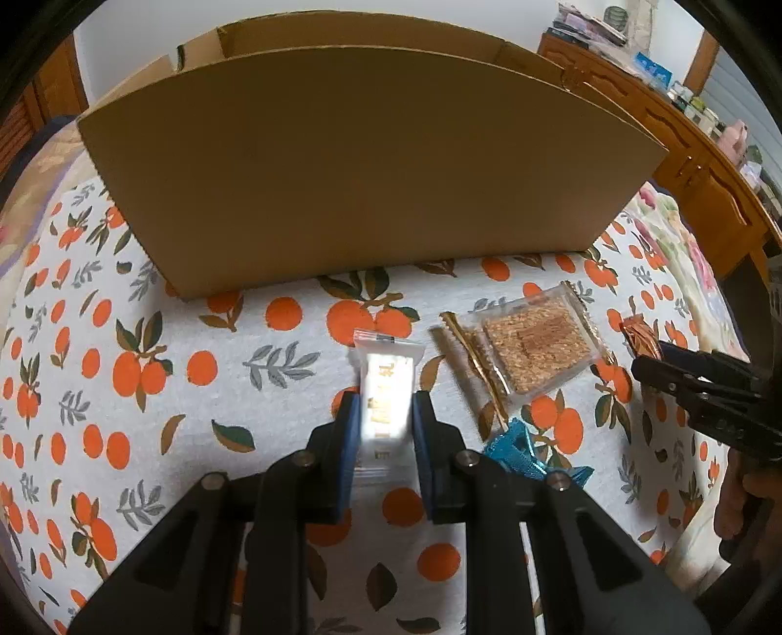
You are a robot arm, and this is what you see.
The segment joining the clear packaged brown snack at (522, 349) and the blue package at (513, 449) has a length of 5.0 cm.
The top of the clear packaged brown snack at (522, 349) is 1.9 cm above the table.
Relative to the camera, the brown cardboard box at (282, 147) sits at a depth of 8.4 cm.
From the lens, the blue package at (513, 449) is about 12.3 cm away.
